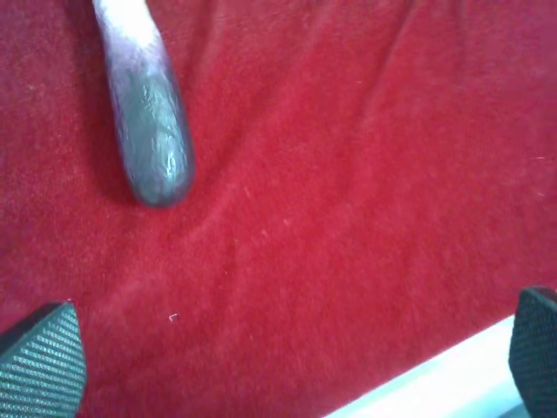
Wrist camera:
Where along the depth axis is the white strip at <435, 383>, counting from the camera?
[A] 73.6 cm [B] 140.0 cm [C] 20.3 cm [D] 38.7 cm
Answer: [D]
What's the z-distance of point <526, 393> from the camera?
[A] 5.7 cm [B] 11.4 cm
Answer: [B]
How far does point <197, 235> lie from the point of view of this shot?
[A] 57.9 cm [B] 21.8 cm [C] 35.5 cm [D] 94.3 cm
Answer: [C]
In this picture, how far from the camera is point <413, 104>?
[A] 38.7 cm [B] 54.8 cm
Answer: [A]
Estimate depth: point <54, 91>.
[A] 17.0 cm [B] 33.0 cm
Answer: [B]
